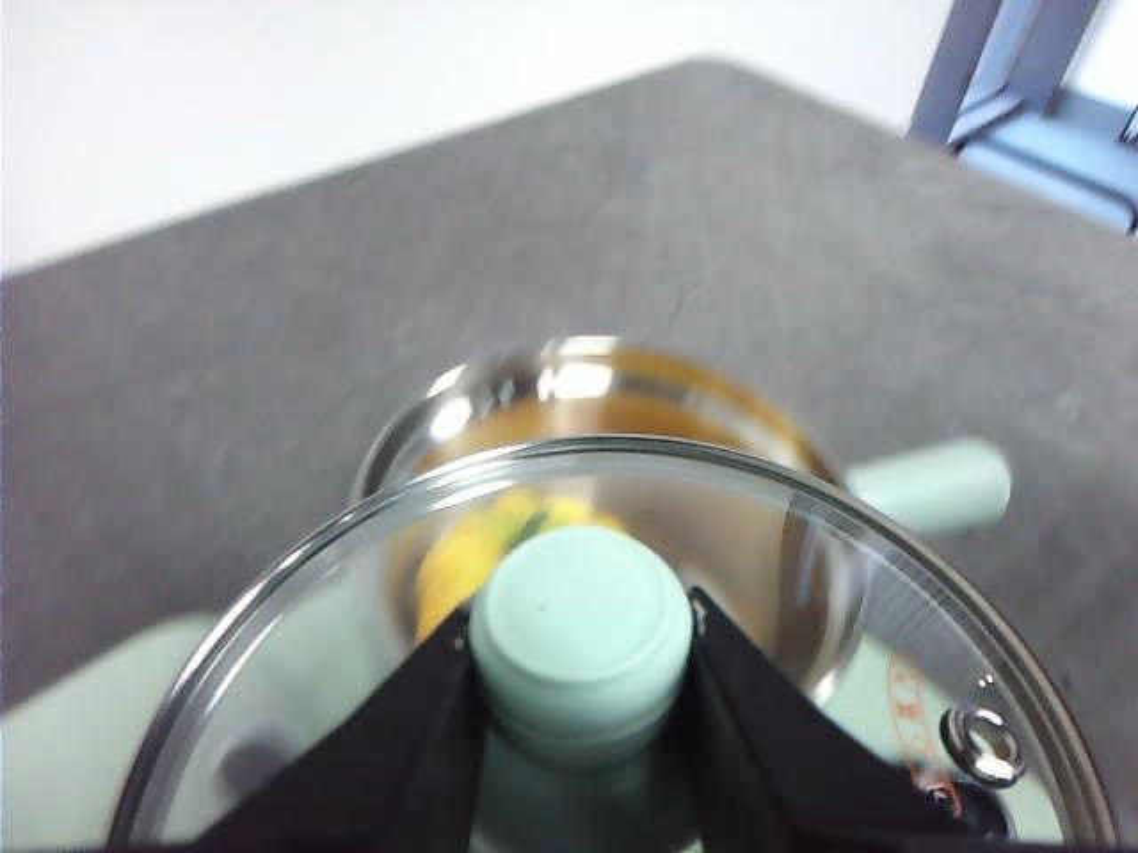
Question: Let me check the distance from the mint-green knob at (582,613) to the lid at (859,613). Round it.
Answer: 7 cm.

Question: the mint-green knob at (582,613), width
Round it.
Answer: 3 cm.

Question: Please tell me the depth of the mint-green knob at (582,613) as seen from the camera. Round it.
Answer: 10 cm.

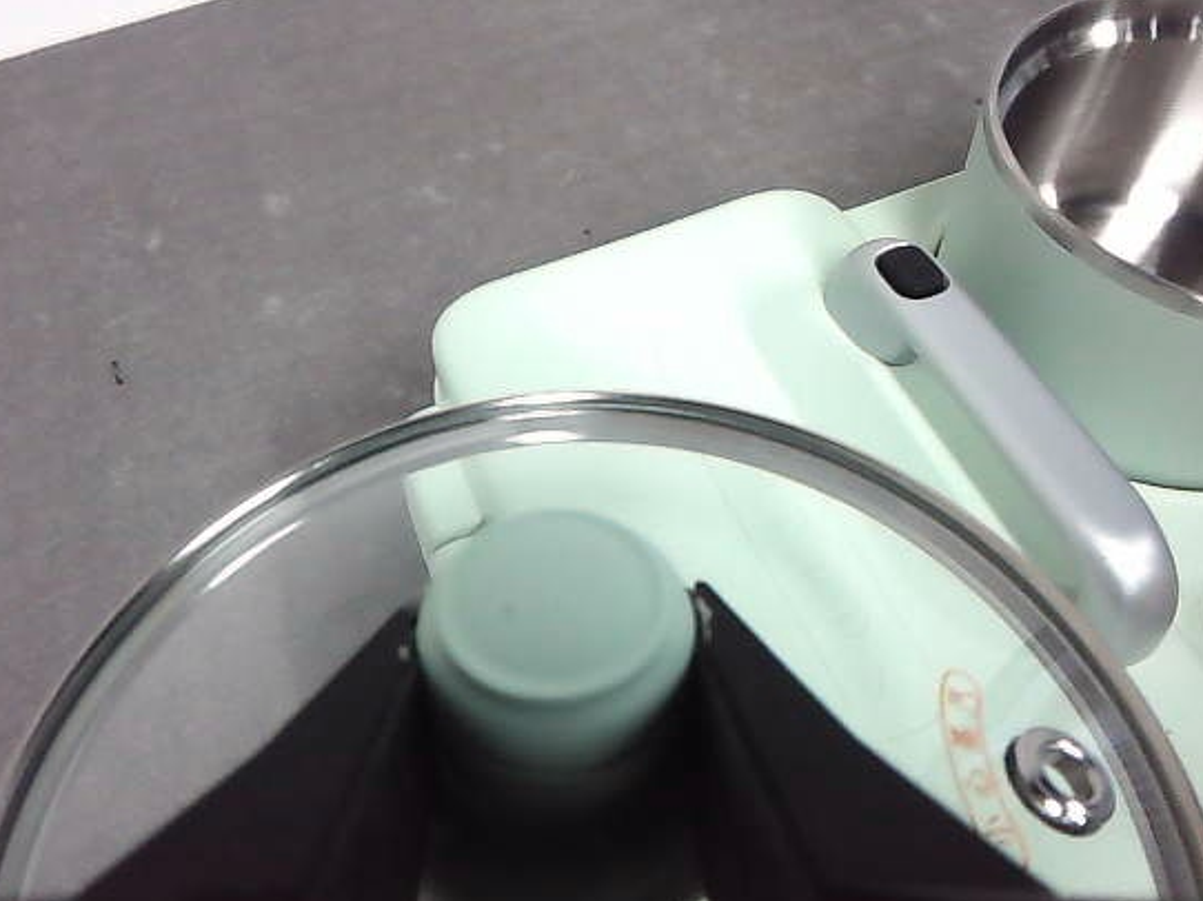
Question: Let me check the distance from the mint-green knob at (558,620) to the lid at (937,646). Round it.
Answer: 8 cm.

Question: Please tell me the depth of the lid at (937,646) as seen from the camera. Round it.
Answer: 15 cm.

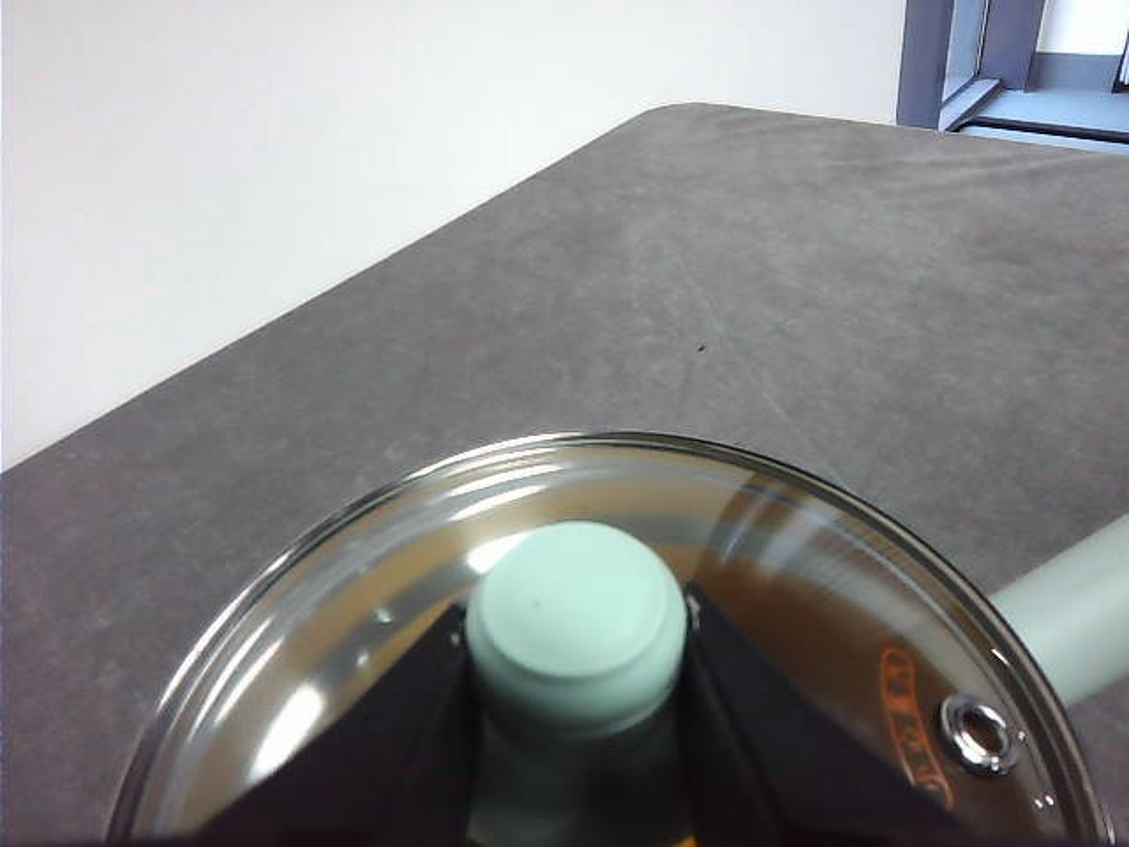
Question: Let me check the distance from the lid at (872,625) to the mint-green knob at (577,613). Round it.
Answer: 7 cm.

Question: Please tell me the depth of the lid at (872,625) as seen from the camera. Round it.
Answer: 15 cm.

